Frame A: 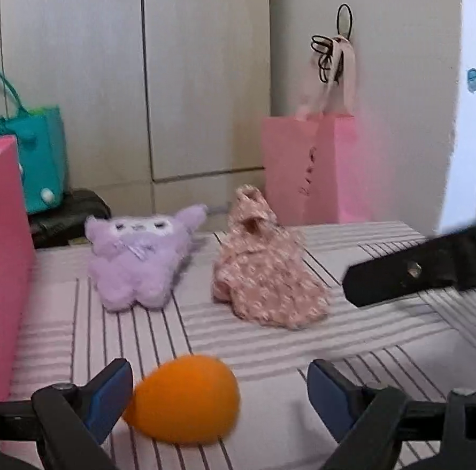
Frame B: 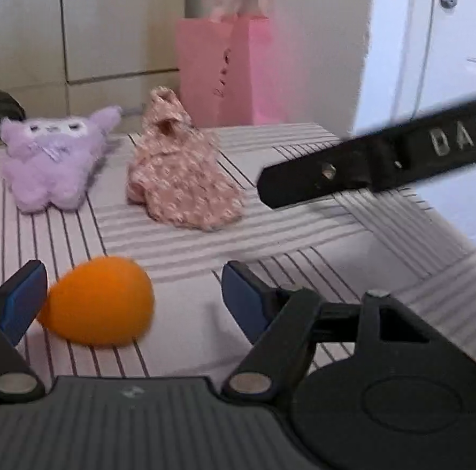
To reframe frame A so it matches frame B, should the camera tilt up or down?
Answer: down
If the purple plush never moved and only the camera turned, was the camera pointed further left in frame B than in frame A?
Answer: no
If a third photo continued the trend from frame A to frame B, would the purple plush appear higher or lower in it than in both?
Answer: higher
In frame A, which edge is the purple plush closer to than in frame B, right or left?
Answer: right
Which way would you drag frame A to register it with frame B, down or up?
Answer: up
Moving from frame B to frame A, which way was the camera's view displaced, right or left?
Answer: left
